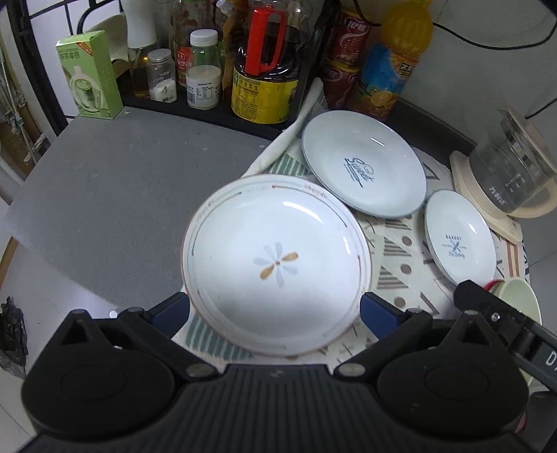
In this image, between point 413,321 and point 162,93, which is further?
point 162,93

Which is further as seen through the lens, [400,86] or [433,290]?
[400,86]

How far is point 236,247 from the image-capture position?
0.28m

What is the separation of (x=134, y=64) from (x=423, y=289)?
550 mm

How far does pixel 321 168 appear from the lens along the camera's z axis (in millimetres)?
350

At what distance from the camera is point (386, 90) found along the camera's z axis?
13.76 inches

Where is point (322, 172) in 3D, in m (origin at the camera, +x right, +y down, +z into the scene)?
(0.064, -0.082, 0.345)

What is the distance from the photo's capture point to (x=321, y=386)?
5.3 centimetres

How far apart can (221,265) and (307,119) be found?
0.793 feet

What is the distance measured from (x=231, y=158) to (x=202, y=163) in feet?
0.14

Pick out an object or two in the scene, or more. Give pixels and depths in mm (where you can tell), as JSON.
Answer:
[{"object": "green box", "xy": [91, 73], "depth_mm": 260}, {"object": "glass kettle", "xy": [512, 174]}, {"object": "green bowl", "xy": [515, 296]}]

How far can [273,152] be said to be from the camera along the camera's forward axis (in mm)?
324

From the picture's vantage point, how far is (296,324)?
0.25 m

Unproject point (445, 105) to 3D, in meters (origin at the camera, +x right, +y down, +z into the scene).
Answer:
(0.348, -0.261, 0.401)

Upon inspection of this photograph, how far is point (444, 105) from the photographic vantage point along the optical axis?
40.3 cm

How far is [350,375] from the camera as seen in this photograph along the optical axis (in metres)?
0.06

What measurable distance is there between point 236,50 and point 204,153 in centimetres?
16.4
